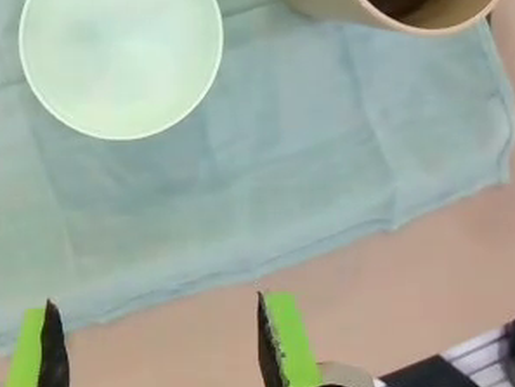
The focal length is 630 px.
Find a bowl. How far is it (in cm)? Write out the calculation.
Location: (118, 33)
Opposite edges: (19, 38), (222, 38)
Size in pixels = 222 - 19 = 203 px
Physical size ≈ 11.6 cm
Depth = focal length · physical size / size in pixels = 630 · 11.6 / 203 = 36.0 cm
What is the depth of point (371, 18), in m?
0.256
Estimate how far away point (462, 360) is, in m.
0.638
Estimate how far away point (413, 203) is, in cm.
42.7
